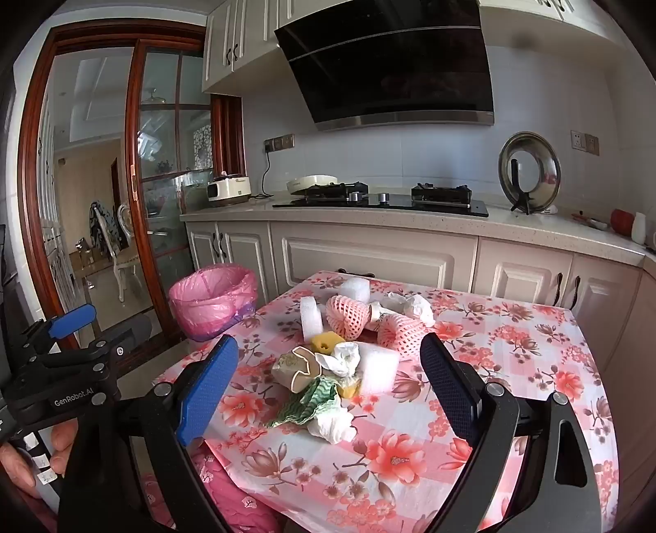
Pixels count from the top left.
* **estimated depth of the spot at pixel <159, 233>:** 137.3 cm
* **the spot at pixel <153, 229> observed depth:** 133.2 cm
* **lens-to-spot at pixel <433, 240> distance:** 65.4 cm
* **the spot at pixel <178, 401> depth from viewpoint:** 6.9 cm
